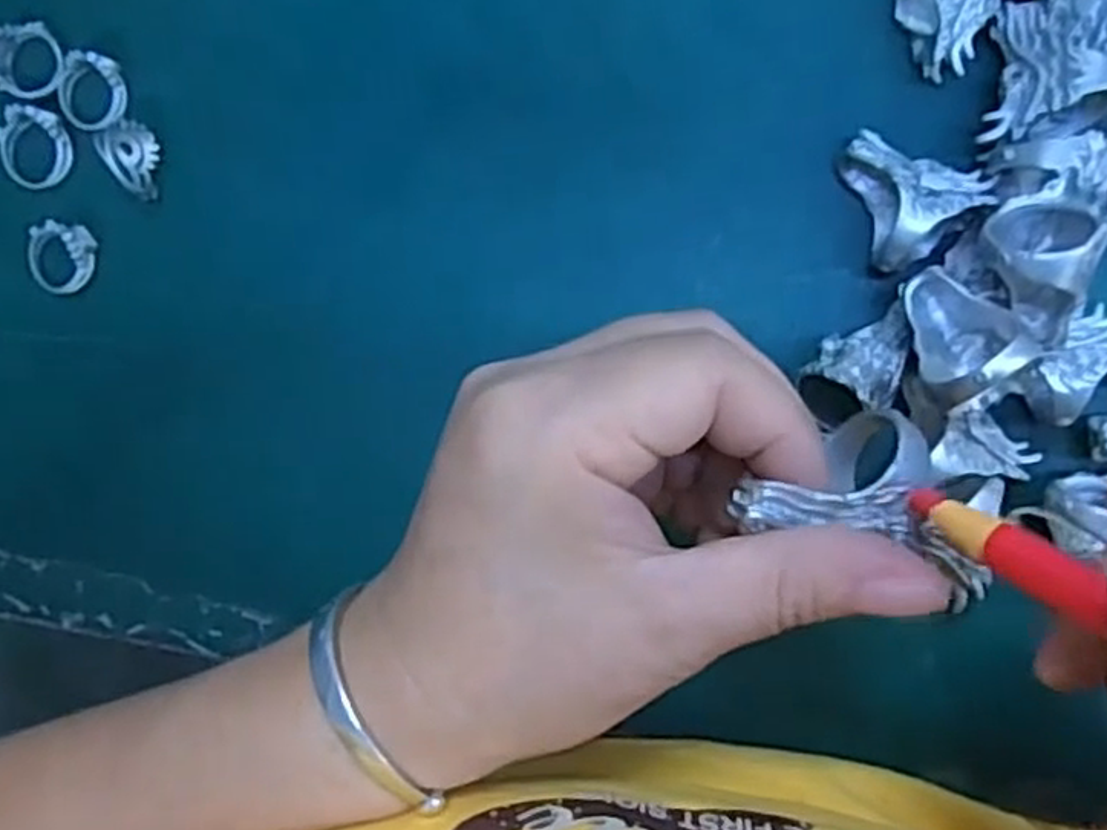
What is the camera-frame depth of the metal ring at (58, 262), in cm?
30.9
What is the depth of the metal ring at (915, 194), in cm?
26.6
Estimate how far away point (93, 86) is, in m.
0.298
